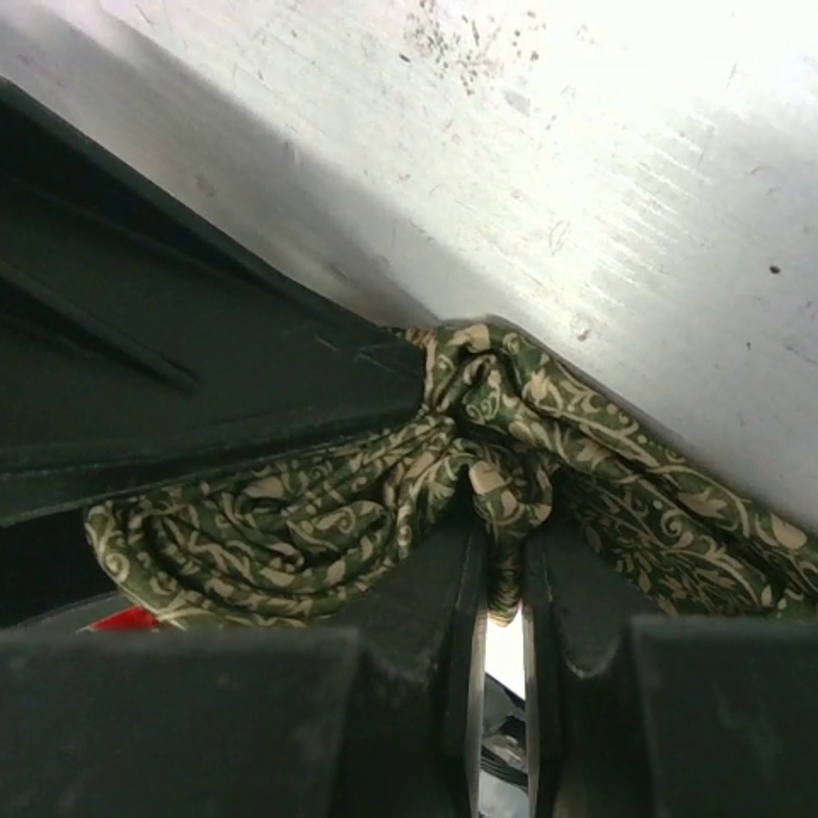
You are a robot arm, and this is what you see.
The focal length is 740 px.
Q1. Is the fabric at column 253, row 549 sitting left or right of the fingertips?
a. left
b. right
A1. a

